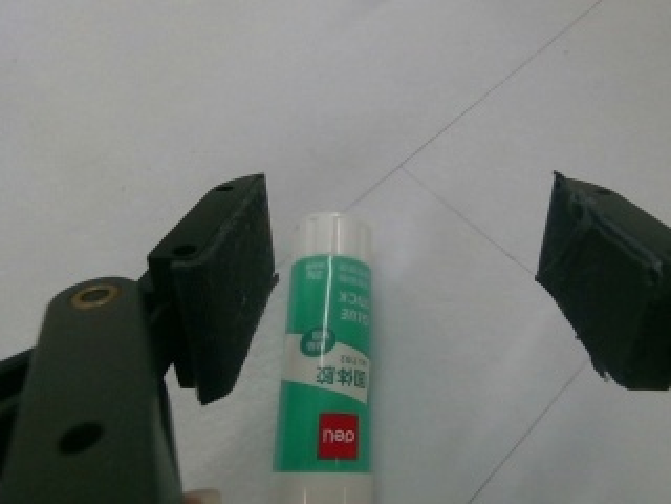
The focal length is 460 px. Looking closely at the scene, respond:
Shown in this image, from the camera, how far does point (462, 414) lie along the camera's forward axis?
5.14 inches

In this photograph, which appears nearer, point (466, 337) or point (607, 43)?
point (466, 337)

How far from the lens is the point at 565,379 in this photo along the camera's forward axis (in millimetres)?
131

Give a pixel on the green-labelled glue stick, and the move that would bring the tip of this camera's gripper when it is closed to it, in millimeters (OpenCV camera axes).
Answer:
(326, 355), offset (-17, 31, 12)

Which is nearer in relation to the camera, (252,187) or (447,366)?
(252,187)

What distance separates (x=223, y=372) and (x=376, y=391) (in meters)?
0.06

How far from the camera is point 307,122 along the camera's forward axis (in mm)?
187

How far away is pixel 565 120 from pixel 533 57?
0.04 metres

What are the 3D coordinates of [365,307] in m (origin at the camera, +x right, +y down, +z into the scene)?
(0.009, 0.016, 0.129)

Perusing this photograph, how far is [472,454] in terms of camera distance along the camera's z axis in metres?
0.12

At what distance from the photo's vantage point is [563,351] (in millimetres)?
134

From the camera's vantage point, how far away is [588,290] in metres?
0.09

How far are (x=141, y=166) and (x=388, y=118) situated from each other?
10.0cm

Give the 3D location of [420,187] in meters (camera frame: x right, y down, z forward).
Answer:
(0.032, -0.024, 0.167)

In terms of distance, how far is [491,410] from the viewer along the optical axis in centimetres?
13.0

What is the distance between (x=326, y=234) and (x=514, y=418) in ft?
0.25

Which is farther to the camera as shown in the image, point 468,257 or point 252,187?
point 468,257

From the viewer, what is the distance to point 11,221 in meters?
0.18
